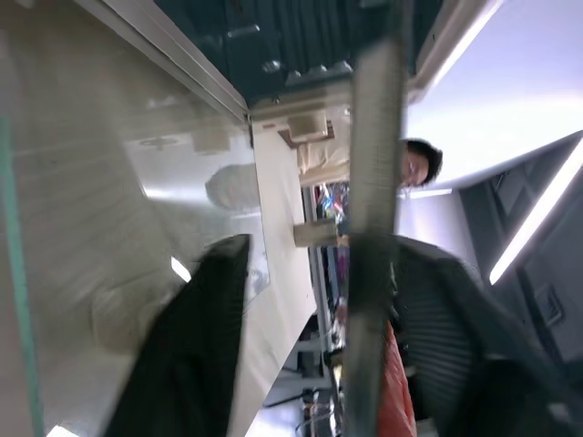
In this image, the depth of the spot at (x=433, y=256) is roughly 7.7 centimeters.
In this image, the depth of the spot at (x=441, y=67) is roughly 29.6 centimeters.
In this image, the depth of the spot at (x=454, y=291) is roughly 6.9 centimeters.
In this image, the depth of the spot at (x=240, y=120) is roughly 33.7 centimeters.
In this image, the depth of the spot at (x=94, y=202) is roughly 15.1 centimeters.
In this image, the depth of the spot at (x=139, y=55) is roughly 18.6 centimeters.
